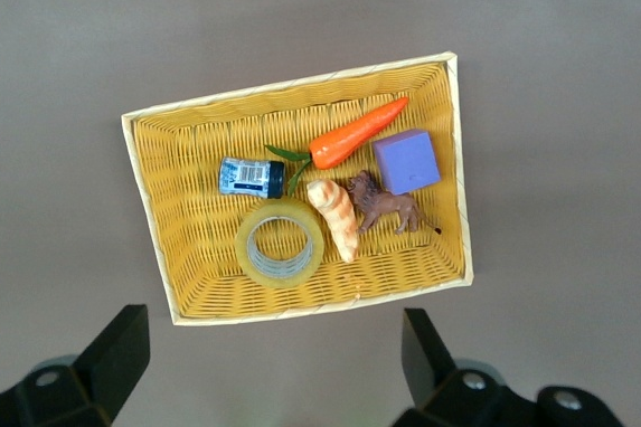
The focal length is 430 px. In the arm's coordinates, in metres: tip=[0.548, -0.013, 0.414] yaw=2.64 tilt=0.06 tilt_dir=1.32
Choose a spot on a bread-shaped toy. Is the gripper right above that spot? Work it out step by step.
Bread-shaped toy: at (336, 219)
Where the gripper would land: (291, 152)
Gap right in the picture ≈ 0.054 m
Gap up in the picture ≈ -0.080 m
Picture right, in the arm's axes = (cos(yaw), sin(yaw)) = (cos(2.64), sin(2.64)) = (-0.877, 0.481)
Picture up, in the arm's axes = (-sin(yaw), cos(yaw)) = (-0.481, -0.877)
Move = gap right · picture right + gap up · picture up = 0.054 · (-0.877, 0.481) + (-0.080) · (-0.481, -0.877) = (-0.009, 0.096) m
Target = tip + move = (0.548, -0.013) + (-0.009, 0.096) = (0.539, 0.083) m
Length of the move = √((-0.009)² + 0.096²) = 0.096 m
Lined up (within 0.02 m)? 0.096 ≥ 0.02, so no
